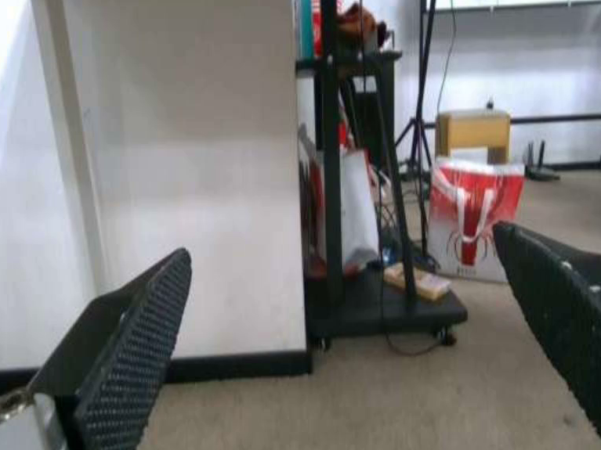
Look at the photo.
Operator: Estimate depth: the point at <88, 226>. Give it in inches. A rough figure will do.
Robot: The point at <88, 226> sits about 30 in away.
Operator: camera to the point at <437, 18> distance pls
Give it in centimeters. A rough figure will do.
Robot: The point at <437, 18> sits about 271 cm away.
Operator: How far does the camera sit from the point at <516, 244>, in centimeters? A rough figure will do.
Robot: Somewhere near 10 cm.
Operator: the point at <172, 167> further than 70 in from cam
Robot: nope
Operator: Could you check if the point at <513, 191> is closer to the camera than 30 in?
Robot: nope
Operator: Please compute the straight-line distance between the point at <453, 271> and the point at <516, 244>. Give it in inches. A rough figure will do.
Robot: About 52 in.
